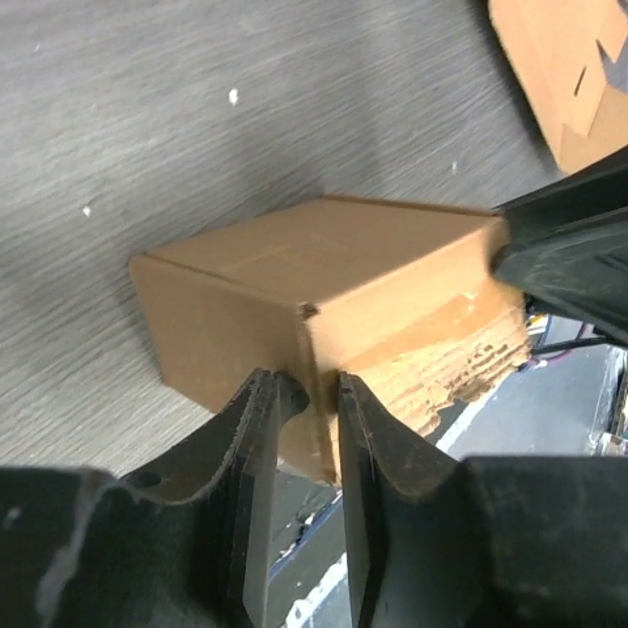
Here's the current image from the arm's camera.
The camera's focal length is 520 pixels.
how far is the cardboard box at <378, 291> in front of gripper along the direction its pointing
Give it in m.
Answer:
Roughly 0.023 m
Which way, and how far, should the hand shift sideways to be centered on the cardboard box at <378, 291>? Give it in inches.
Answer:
Right by 0.9 in
